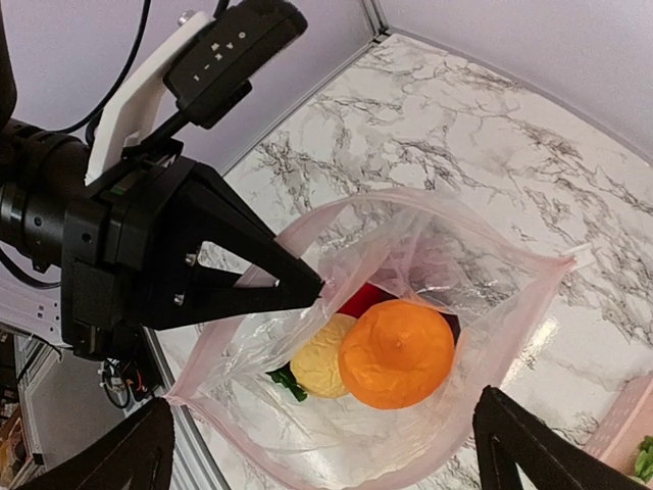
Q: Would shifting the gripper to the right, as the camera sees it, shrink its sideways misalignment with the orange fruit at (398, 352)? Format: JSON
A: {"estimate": "yes"}
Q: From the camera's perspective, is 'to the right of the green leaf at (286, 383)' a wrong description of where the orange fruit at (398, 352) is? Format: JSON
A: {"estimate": "no"}
